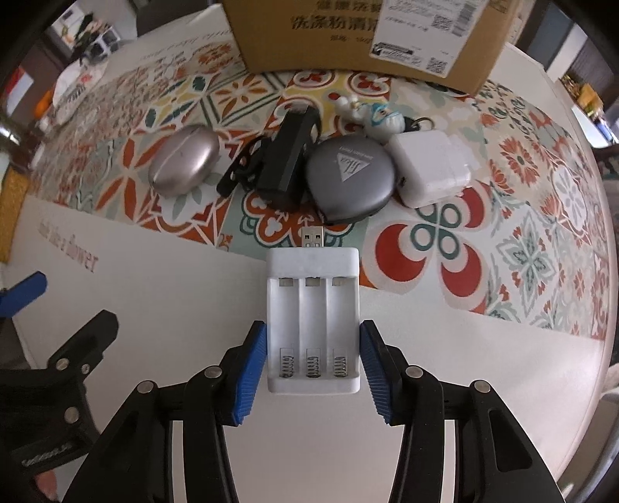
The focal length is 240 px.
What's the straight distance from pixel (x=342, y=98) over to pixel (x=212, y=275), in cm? 15.5 centimeters
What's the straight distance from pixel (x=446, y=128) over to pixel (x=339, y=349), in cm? 18.9 centimeters
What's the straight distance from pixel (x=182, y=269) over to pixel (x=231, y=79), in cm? 20.0 centimeters
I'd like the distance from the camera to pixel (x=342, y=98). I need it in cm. It's about 14.1 centimeters away.
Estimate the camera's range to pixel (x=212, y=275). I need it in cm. That's 14.5 centimeters.
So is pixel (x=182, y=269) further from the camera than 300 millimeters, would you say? No.
